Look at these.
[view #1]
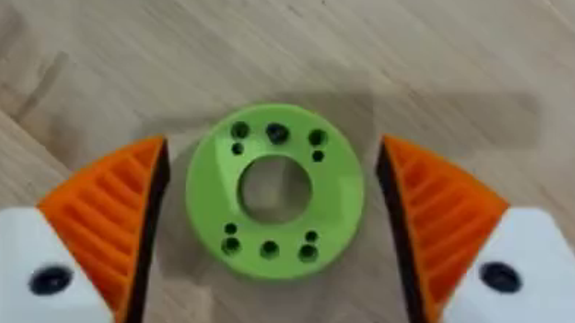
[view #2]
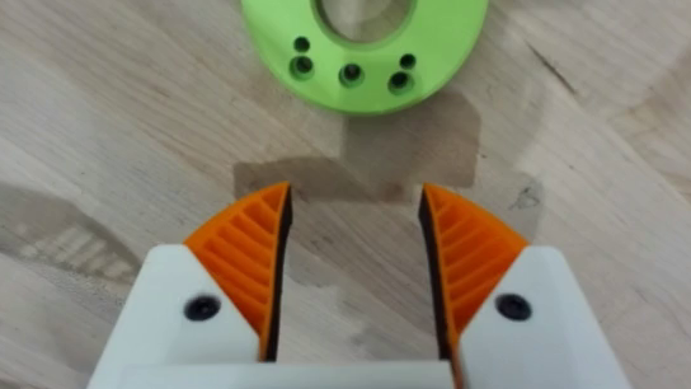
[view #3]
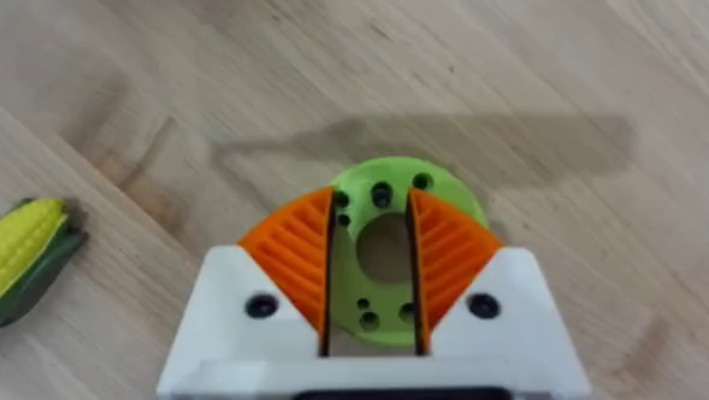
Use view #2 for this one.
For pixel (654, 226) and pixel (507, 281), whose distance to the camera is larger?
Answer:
The more distant is pixel (654, 226).
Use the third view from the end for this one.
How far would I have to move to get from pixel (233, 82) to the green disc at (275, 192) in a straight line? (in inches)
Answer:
It's about 2.4 inches.
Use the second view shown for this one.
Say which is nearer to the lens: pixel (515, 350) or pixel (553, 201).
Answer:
I'd say pixel (515, 350).
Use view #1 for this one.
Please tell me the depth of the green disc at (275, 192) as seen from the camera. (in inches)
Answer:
Roughly 11.0 inches.
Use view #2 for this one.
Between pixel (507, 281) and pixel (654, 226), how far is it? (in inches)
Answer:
~5.1 inches
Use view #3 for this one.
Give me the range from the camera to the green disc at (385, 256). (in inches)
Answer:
The depth is 8.5 inches.
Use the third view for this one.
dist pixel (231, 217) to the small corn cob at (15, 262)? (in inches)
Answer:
Looks like 3.8 inches.
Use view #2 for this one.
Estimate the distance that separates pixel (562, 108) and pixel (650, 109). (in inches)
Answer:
About 1.5 inches.
